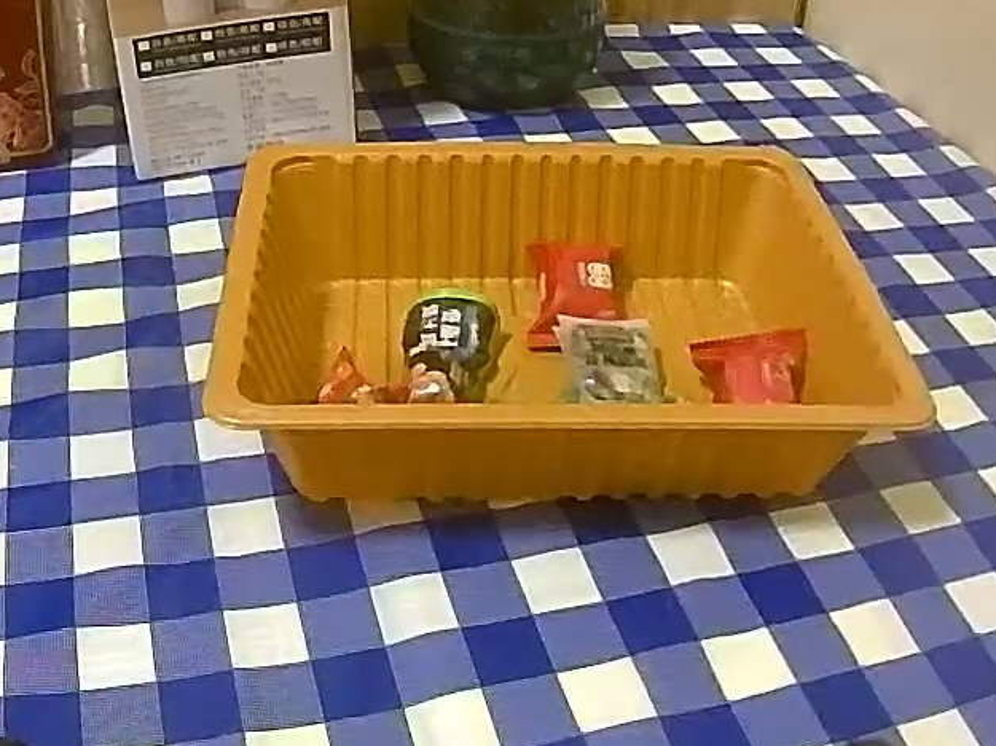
> Would you need to add to the orange plastic tray near (313,458)'s x-coordinate to reach the centre's x?
yes
> Turning the photo upside down by flipping it top to bottom, on which side would the orange plastic tray near (313,458) appear, right or left?
left
